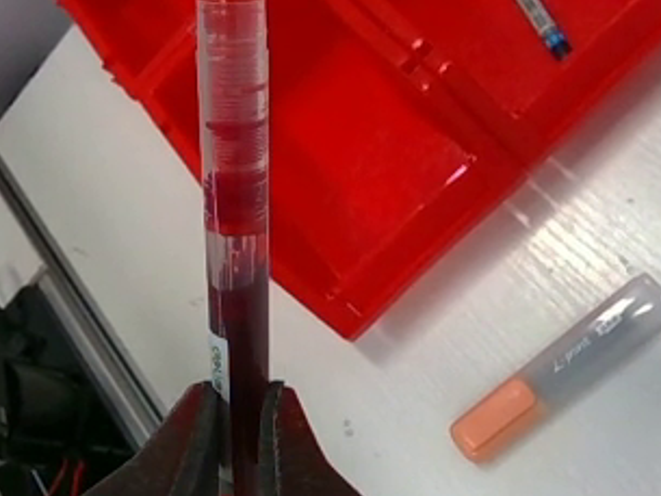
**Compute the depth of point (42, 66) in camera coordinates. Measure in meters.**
Approx. 0.654 meters.

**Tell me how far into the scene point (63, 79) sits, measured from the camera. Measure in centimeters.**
Approx. 63.6 centimeters.

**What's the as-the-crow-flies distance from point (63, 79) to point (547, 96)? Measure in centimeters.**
Approx. 38.6 centimeters.

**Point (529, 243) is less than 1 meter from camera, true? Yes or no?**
Yes.

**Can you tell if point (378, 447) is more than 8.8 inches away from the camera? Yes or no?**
Yes.

